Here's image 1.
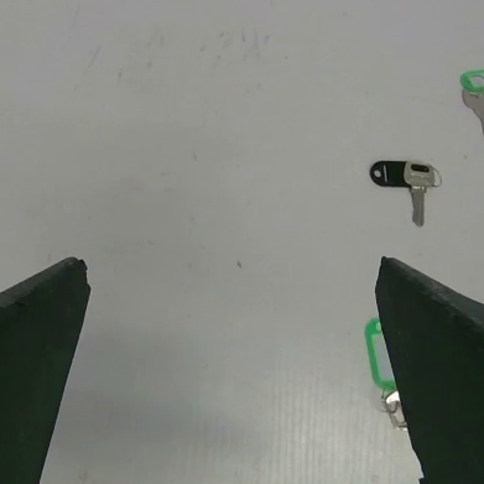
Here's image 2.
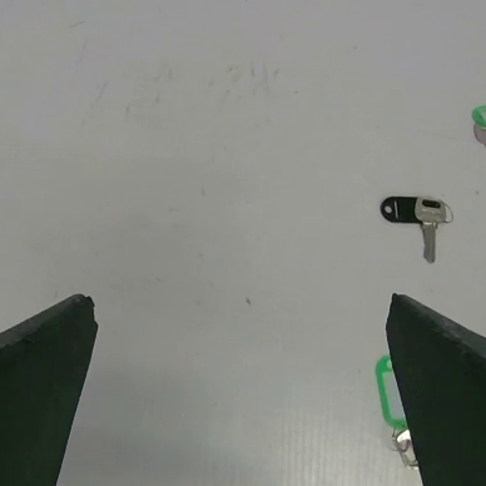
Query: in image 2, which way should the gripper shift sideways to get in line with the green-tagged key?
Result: Right
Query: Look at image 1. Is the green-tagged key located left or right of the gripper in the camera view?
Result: Right
